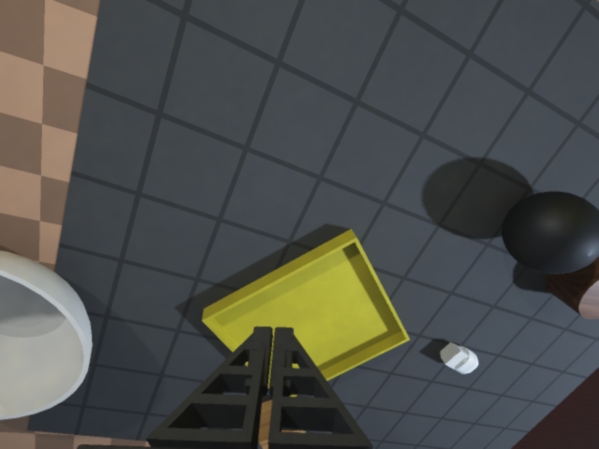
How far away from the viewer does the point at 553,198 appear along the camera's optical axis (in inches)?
8.06

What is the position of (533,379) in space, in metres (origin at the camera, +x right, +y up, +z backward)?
(0.256, -0.170, -0.348)

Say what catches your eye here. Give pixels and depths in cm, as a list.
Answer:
- tray [316, 308]: 25.1 cm
- ball [552, 232]: 19.7 cm
- plug [459, 358]: 28.8 cm
- cylinder [577, 289]: 25.3 cm

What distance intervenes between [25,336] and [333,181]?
23.7cm

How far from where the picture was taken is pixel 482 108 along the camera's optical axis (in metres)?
0.202

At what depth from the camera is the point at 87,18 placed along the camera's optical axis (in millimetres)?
153

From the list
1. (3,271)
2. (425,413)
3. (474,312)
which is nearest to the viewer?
(3,271)

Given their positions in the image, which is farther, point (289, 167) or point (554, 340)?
point (554, 340)

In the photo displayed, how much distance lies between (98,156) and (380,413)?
0.346 meters

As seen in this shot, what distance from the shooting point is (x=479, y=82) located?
19.5 cm

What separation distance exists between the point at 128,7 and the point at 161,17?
0.049 ft

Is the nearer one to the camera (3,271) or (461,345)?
(3,271)

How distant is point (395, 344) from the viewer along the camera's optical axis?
27.0 cm

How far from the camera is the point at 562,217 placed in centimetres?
19.6

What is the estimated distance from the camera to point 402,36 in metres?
0.177

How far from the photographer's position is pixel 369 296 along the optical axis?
254mm

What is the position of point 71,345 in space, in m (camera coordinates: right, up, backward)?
(-0.154, -0.082, -0.215)

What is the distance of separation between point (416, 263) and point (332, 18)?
7.02 inches
